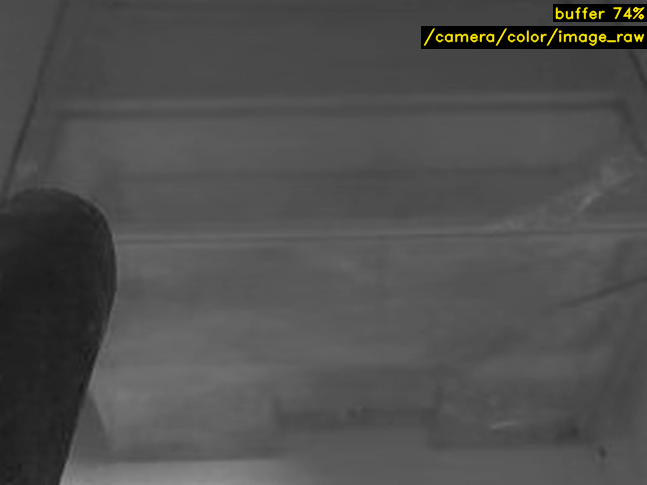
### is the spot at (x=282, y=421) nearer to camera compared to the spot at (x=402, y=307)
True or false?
False

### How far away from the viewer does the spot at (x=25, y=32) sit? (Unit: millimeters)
About 548 mm

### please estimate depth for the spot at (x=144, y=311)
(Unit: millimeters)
About 551 mm

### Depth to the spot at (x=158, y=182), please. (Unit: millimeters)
About 612 mm

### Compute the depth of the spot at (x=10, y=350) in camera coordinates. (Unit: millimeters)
About 73 mm

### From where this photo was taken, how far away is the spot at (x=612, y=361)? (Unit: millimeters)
About 609 mm

